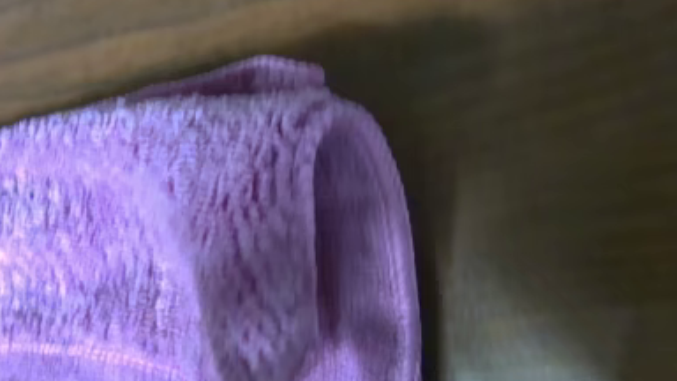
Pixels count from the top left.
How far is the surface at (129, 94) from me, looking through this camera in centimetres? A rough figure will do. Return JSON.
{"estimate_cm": 17}

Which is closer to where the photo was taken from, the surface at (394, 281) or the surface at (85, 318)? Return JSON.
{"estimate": "surface at (394, 281)"}

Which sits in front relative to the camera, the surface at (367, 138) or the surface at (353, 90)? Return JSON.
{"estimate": "surface at (367, 138)"}

